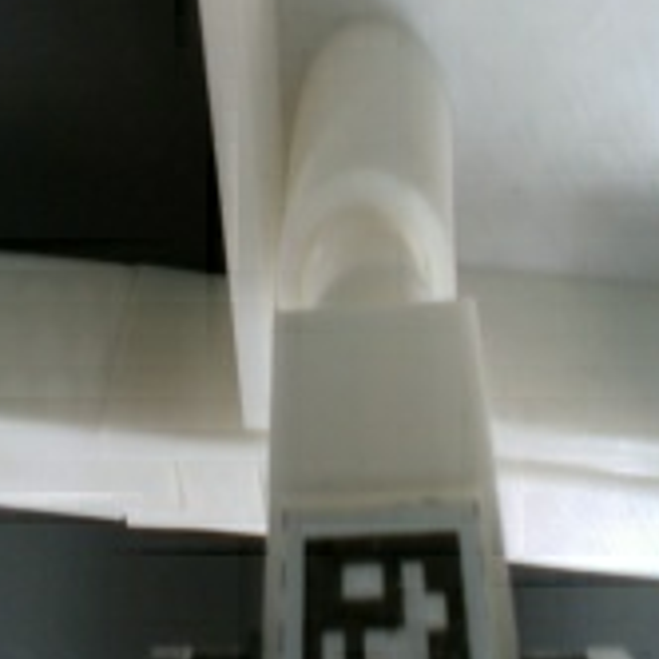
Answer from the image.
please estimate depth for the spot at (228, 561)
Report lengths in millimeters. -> About 219 mm.
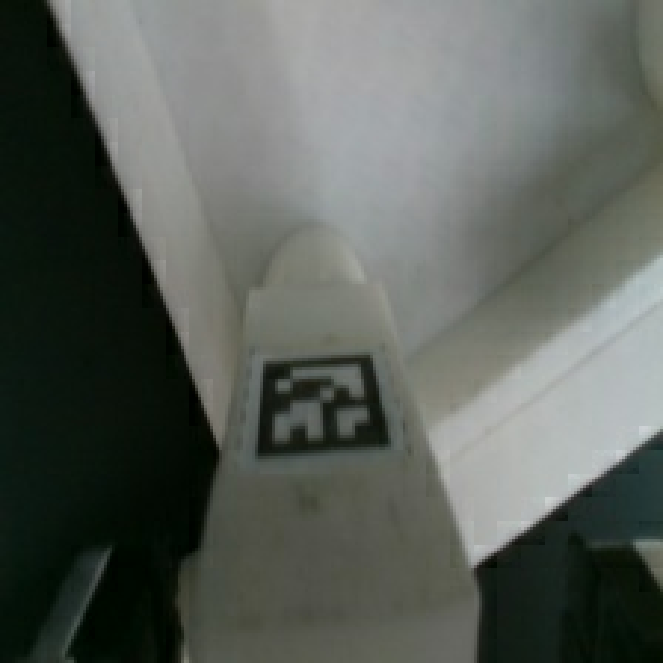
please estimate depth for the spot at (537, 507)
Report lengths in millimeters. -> About 126 mm.
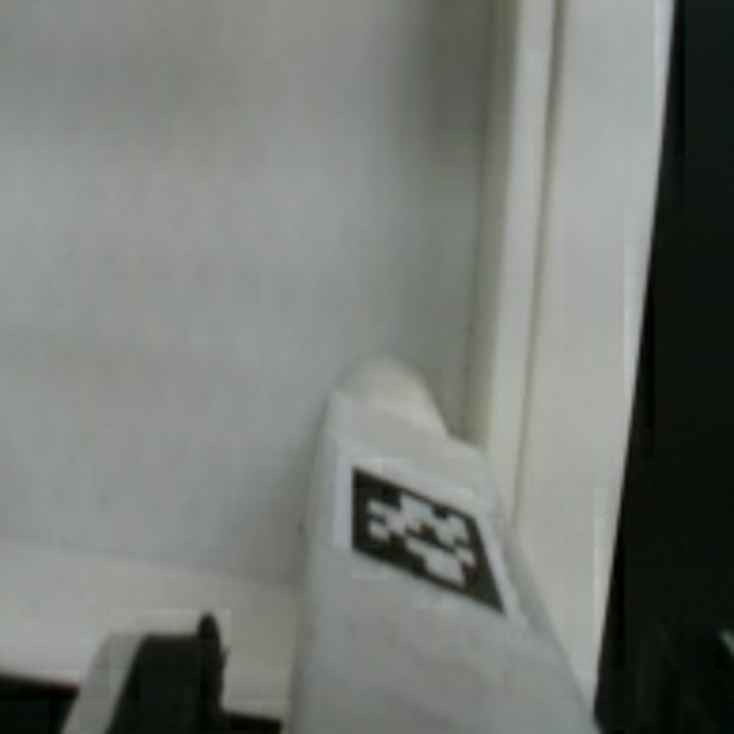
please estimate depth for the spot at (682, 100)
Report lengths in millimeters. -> About 141 mm.
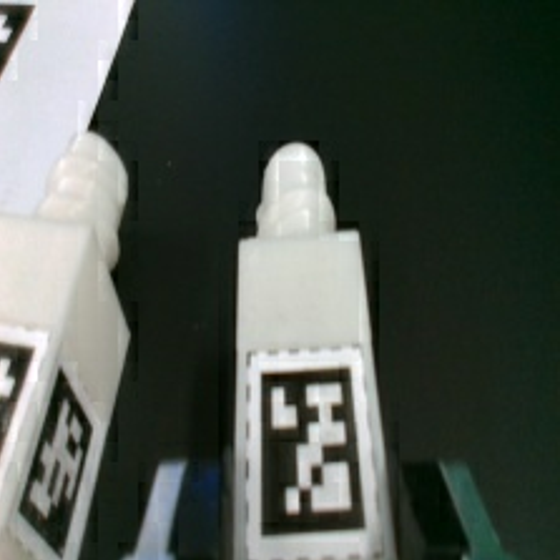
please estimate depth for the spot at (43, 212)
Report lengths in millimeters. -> About 115 mm.
